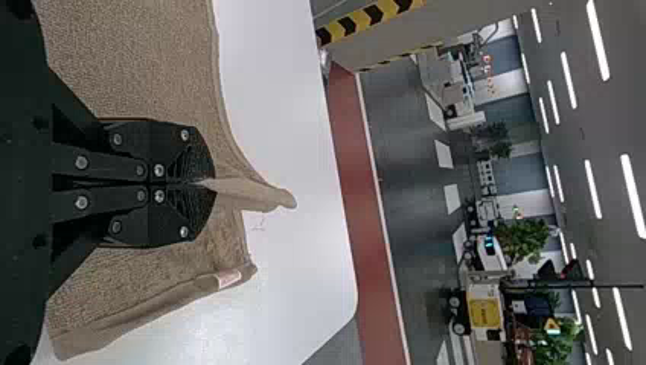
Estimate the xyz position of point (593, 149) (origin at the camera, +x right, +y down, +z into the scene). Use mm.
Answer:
(5080, -600, 6269)

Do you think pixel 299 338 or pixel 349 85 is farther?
pixel 349 85

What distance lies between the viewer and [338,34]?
226.5cm

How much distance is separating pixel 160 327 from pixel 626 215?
711.1cm

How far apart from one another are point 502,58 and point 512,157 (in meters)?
3.497

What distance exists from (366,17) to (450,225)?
496.5 centimetres

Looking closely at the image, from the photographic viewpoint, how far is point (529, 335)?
10.335 meters

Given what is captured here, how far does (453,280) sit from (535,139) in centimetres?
850.2

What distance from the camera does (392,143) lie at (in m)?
4.024

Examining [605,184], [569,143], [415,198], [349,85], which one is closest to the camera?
[349,85]

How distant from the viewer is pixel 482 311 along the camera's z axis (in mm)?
4497

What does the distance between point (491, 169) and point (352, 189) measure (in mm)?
11047

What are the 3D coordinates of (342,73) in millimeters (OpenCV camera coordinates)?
(129, -985, 3027)

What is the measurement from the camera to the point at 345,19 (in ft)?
7.220

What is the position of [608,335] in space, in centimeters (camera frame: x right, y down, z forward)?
(643.0, 354.3, 752.7)

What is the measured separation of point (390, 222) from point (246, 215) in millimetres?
3244

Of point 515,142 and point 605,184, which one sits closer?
point 605,184

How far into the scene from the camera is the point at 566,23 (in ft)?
20.534

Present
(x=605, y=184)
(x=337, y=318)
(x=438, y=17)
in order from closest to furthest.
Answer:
1. (x=337, y=318)
2. (x=438, y=17)
3. (x=605, y=184)

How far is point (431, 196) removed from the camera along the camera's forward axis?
17.528 ft

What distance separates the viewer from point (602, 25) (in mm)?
4732

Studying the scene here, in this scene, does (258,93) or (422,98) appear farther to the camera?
(422,98)

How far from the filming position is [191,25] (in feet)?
1.051
